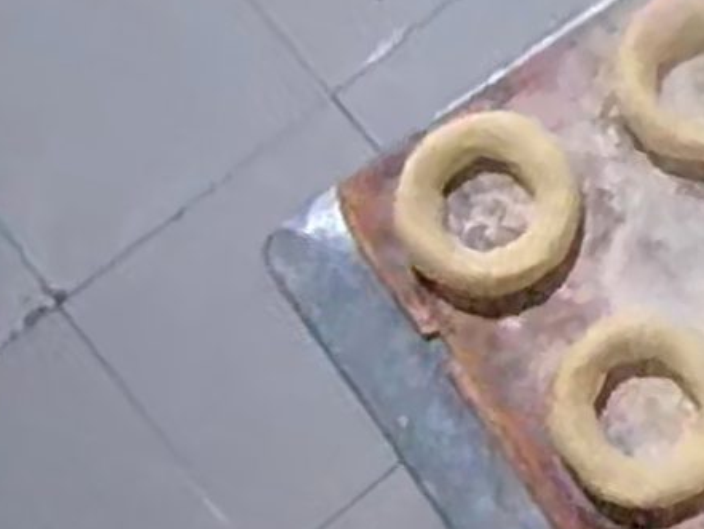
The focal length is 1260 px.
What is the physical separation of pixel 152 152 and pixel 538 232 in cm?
122.8

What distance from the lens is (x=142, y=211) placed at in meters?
1.662

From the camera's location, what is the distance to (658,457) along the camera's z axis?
1.579ft

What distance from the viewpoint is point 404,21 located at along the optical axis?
1743 mm

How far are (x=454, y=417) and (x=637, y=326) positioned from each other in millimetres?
83

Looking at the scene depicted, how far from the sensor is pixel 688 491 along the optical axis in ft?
1.548

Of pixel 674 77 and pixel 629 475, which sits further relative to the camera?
pixel 674 77

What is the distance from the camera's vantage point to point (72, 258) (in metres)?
1.623

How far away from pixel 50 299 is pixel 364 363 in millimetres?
1143

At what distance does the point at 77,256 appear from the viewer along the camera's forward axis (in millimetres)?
1626

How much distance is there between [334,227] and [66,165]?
3.950ft

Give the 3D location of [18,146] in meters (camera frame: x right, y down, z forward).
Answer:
(-0.387, -0.136, 1.636)

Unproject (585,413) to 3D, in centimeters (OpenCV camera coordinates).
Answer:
(9.0, 5.7, 48.2)

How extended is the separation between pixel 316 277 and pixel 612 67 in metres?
0.151

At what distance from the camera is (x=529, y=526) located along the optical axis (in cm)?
49.0

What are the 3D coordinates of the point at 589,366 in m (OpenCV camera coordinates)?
(0.091, 0.039, 0.482)

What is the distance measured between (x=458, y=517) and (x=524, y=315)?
0.085m

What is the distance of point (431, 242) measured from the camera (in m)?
0.516

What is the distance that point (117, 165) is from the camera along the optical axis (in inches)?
67.65
